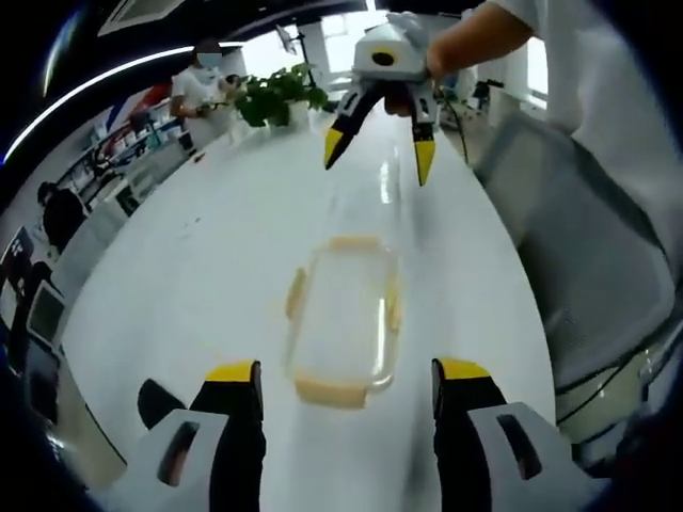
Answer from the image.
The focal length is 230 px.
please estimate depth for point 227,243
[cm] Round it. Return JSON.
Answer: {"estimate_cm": 35}
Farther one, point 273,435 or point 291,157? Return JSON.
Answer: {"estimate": "point 291,157"}
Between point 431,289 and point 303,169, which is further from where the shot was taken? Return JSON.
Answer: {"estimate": "point 303,169"}
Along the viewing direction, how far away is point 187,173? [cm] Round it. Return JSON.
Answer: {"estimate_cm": 73}
